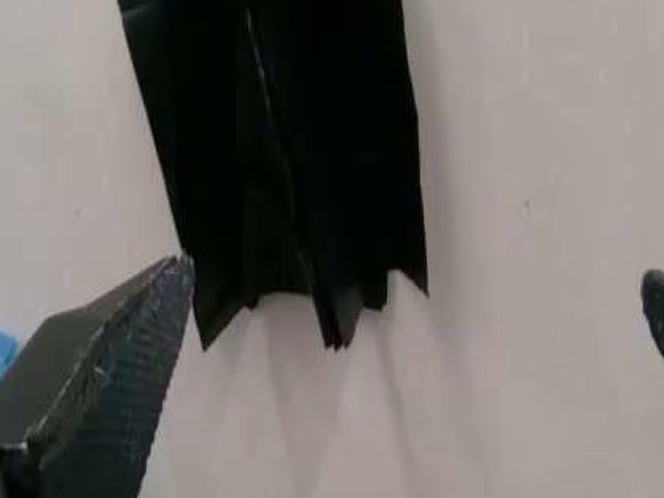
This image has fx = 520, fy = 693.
the point at <110, 271> vs the point at <273, 73> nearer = The point at <273, 73>
Distance (the point at <289, 171>, the point at <273, 73>) = 2.3 inches
estimated depth of the point at <226, 334> = 23.4 inches
the point at <289, 171> compared to the point at <31, 317>, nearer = The point at <289, 171>
line length the point at <158, 471> to the point at <226, 334> = 7.3 inches
the point at <645, 344> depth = 18.4 inches
the point at <158, 471> depth value = 26.0 inches
